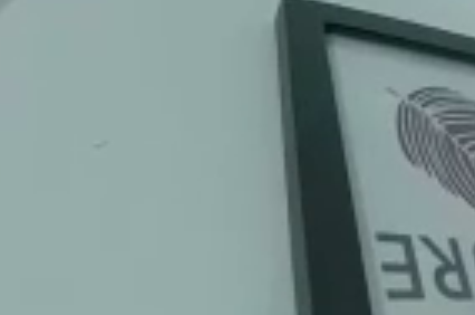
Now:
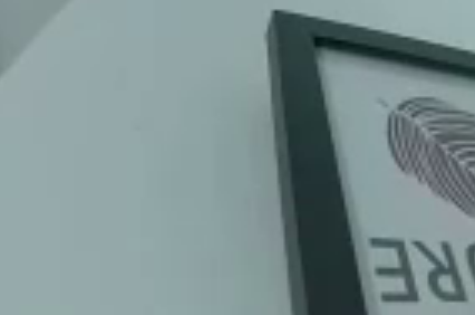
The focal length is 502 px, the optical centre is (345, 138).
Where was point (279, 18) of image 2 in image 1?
[289, 2]
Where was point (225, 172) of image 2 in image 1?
[203, 204]
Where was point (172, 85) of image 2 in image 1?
[145, 85]
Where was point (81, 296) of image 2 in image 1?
out of view
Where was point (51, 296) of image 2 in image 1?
out of view
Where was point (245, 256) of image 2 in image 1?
out of view
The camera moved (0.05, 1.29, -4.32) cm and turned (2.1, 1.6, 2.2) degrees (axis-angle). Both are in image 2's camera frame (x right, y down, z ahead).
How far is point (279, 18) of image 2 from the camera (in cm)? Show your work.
In image 1: (289, 2)
Lens distortion: small
Without the rotation = (289, 2) rotated by (-2.1, -1.6, -2.2) degrees = (271, 24)
Disparity in x = 271 - 279 = -8 px, too small to triangulate
Estimated depth ≈ 19.3 cm
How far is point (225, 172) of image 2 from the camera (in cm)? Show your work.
In image 1: (203, 204)
Lens distortion: small
Without the rotation = (203, 204) rotated by (-2.1, -1.6, -2.2) degrees = (190, 229)
Disparity in y = 229 - 172 = 57 px
Pixels from centre = 229 - 138 = 91 px
Depth = (focal length * move down - pixels from centre * move ahead) / disparity = (502 * 1.29 - 91 * (-4.32)) / 57 = (647.58 - (-393.12)) / 57 = 1040.7 / 57 = 18.3 cm
